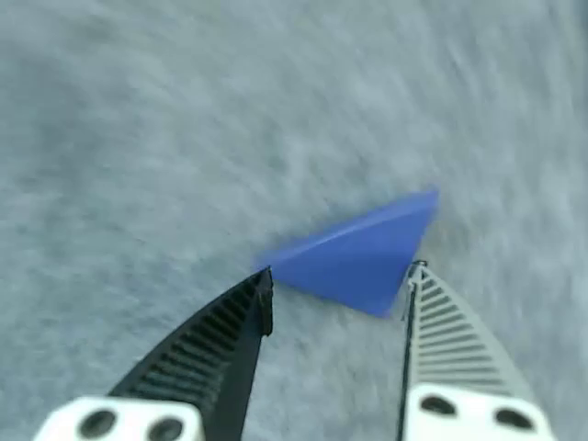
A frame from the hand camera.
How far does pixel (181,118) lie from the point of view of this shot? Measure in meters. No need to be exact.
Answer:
0.15 meters.
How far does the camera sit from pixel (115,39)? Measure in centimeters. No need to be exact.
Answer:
15 centimeters.
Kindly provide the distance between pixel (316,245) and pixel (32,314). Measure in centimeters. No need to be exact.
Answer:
13 centimeters.
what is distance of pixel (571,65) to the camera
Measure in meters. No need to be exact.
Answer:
0.12 meters.
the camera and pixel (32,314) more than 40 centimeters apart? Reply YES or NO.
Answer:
NO.
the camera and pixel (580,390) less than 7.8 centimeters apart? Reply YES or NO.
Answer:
NO.
